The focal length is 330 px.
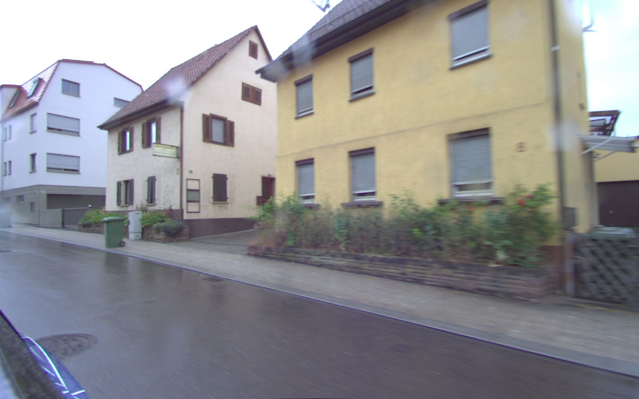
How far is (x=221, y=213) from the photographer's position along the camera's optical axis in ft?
50.3

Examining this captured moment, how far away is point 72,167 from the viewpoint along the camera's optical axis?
2538cm

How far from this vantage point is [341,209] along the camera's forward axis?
8.13 meters

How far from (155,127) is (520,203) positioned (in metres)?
14.9

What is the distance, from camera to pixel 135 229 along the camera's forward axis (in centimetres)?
1374

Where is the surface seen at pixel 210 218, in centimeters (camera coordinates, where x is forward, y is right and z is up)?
(1487, -466, -90)

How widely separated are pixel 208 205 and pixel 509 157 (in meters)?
12.1

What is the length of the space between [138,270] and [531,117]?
669 inches

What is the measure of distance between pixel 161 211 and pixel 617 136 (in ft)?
51.3

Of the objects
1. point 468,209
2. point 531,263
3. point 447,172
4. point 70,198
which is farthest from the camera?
point 70,198

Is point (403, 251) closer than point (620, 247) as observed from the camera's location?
No

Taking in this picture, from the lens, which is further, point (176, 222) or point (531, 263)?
point (176, 222)

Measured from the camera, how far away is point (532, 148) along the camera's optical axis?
570 centimetres

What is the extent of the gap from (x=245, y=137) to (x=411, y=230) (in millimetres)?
11941

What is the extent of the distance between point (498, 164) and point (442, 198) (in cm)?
118

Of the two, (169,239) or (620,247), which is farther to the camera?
(169,239)

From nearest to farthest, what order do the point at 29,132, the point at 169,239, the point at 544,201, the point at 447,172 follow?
the point at 544,201, the point at 447,172, the point at 169,239, the point at 29,132

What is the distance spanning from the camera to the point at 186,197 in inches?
549

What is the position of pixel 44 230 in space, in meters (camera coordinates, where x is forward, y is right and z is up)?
(21.68, -17.61, -2.04)

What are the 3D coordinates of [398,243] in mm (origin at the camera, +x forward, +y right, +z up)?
(6783, 1715, -900)

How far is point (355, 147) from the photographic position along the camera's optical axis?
8344mm

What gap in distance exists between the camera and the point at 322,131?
30.5 feet

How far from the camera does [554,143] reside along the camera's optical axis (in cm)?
546
